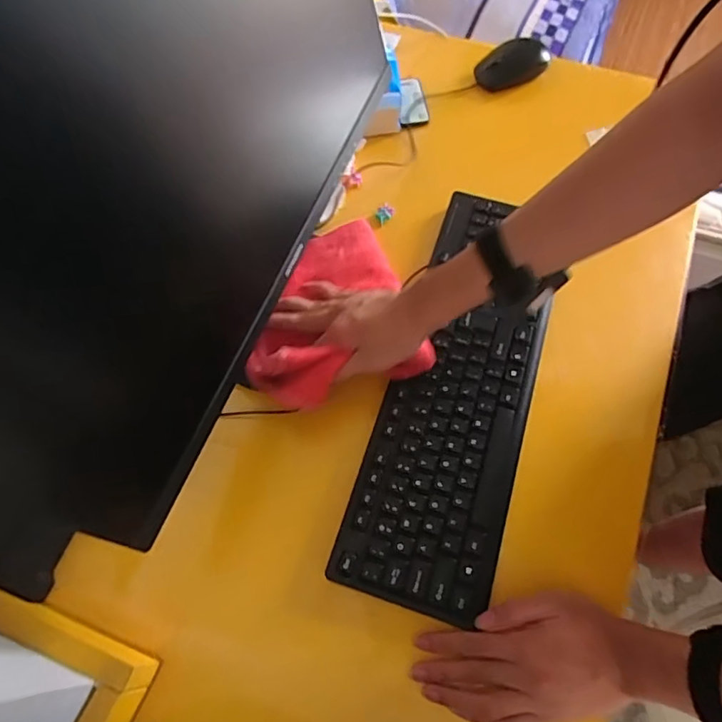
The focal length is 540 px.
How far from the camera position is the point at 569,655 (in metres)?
0.394

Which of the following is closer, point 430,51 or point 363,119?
point 363,119

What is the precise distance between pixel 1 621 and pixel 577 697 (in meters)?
0.438

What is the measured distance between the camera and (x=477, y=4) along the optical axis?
1.032 meters

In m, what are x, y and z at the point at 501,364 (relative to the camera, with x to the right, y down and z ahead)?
(0.139, 0.004, 0.528)

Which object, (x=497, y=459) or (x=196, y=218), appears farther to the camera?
(x=196, y=218)

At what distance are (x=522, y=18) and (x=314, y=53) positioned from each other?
1.390ft

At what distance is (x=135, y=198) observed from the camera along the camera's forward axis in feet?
2.562

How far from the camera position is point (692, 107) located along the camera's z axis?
0.342 m

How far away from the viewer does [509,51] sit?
2.329 feet

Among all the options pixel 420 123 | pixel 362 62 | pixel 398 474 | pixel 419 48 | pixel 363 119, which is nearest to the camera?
pixel 398 474

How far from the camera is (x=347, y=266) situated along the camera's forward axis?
559 mm

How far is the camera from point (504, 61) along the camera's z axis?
0.708 meters

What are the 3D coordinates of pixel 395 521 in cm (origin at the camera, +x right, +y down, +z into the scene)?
(3.0, 13.8, 46.2)

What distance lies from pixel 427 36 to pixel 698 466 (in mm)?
1133

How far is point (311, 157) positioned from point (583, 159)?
3.066 ft

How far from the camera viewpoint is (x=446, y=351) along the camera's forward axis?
0.536 metres

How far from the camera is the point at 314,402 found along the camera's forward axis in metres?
0.485

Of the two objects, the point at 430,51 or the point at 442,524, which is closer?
the point at 442,524

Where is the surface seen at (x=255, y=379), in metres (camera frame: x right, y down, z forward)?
(-0.097, 0.017, 0.490)

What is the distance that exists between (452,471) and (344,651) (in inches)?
14.62

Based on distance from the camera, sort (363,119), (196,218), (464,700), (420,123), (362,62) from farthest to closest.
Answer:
(362,62), (196,218), (420,123), (363,119), (464,700)

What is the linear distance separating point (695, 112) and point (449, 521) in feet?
1.143
